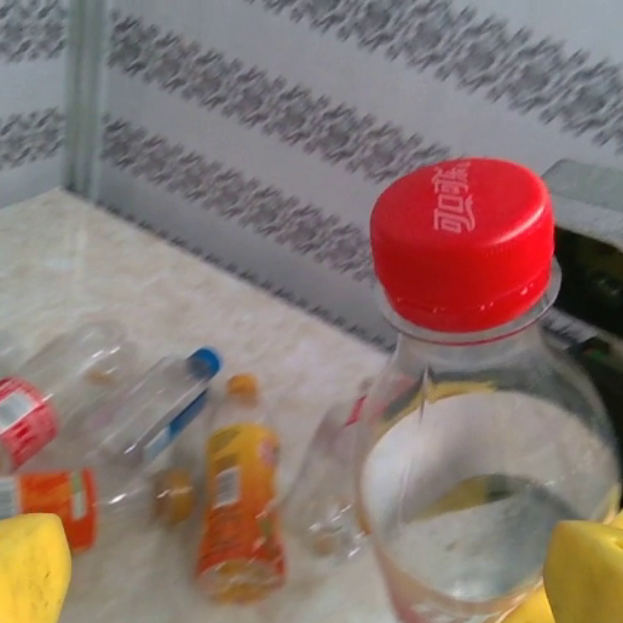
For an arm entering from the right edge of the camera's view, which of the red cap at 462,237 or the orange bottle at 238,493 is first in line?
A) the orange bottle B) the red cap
B
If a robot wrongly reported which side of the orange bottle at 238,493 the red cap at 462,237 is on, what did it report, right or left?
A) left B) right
A
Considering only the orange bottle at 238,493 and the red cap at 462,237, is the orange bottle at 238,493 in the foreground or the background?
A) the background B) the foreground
A
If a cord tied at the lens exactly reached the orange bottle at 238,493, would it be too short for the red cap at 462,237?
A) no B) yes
A
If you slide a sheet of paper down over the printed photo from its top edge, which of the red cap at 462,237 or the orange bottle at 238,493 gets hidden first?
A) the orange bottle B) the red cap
B
